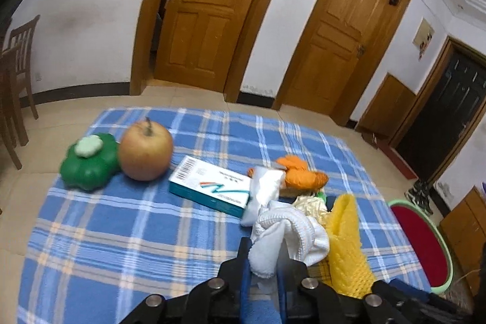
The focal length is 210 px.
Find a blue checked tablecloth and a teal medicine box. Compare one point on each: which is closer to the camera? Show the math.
Blue checked tablecloth: pixel (117, 243), depth: about 15.5 cm
Teal medicine box: pixel (211, 190), depth: about 21.8 cm
Depths: 15.5 < 21.8
Answer: blue checked tablecloth
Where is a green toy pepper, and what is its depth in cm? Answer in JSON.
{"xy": [89, 165], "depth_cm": 16.9}
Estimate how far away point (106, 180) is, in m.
0.190
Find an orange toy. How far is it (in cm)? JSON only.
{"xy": [300, 175], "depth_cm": 24.7}
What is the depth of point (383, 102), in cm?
210.0
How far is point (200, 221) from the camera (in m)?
0.208
